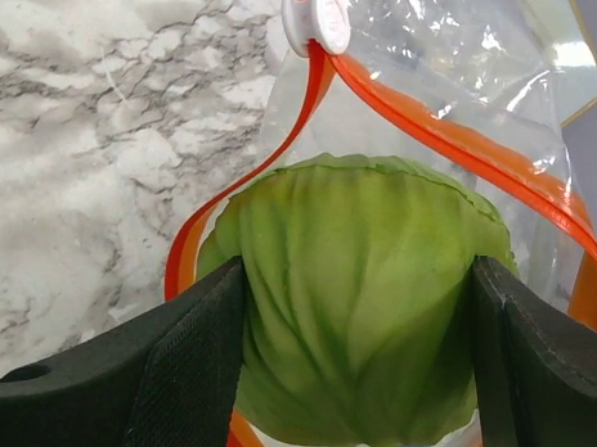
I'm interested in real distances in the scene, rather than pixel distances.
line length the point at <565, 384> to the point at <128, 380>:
0.06m
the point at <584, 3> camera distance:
0.70m
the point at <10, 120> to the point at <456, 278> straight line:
0.27m
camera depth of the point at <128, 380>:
0.08m
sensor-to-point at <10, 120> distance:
0.31m
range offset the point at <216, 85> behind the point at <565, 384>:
0.35m
